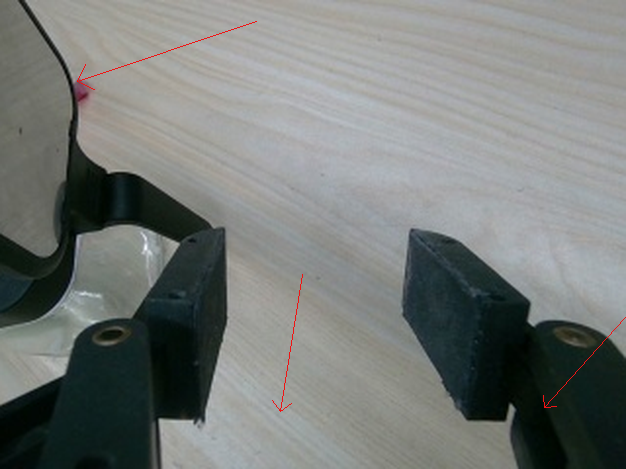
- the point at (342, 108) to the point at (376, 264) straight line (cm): 9
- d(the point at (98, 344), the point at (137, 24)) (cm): 28
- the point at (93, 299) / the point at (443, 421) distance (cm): 17
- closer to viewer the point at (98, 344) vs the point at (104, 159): point at (98, 344)
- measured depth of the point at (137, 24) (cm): 28
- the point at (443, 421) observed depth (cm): 17
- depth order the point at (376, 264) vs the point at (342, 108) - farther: point at (342, 108)
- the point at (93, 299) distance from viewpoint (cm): 21
